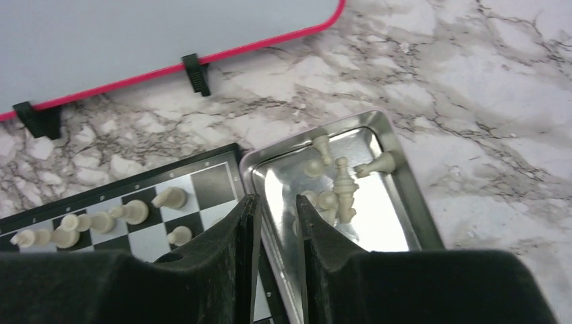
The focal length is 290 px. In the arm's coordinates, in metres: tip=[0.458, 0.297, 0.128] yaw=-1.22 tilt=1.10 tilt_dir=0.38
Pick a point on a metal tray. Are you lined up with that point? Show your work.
Metal tray: at (392, 225)
Where the gripper would land if lowered vertically: (290, 213)
Gap right in the image ≈ 0.085 m
Gap up in the image ≈ -0.012 m
Image right, in the arm's axes = (cos(yaw), sin(yaw)) = (cos(-1.22), sin(-1.22)) = (0.344, -0.939)
Image up, in the arm's axes = (-sin(yaw), cos(yaw)) = (0.939, 0.344)
Move = gap right × image right + gap up × image up = 0.085 × (0.344, -0.939) + (-0.012) × (0.939, 0.344) = (0.018, -0.084) m
New position = tip + move = (0.458, 0.297) + (0.018, -0.084) = (0.476, 0.213) m
Length of the move = √(0.018² + (-0.084)²) = 0.086 m
Lined up (within 0.02 m)? 0.086 ≥ 0.02, so no
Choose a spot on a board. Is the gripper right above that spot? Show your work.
Board: at (205, 173)
Where the gripper would land if lowered vertically: (290, 213)
Gap right in the image ≈ -0.069 m
Gap up in the image ≈ 0.033 m
Image right, in the arm's axes = (cos(yaw), sin(yaw)) = (cos(-1.22), sin(-1.22)) = (0.344, -0.939)
Image up, in the arm's axes = (-sin(yaw), cos(yaw)) = (0.939, 0.344)
Move = gap right × image right + gap up × image up = -0.069 × (0.344, -0.939) + 0.033 × (0.939, 0.344) = (0.007, 0.076) m
New position = tip + move = (0.458, 0.297) + (0.007, 0.076) = (0.465, 0.373) m
Length of the move = √(0.007² + 0.076²) = 0.076 m
Lined up (within 0.02 m)? 0.076 ≥ 0.02, so no
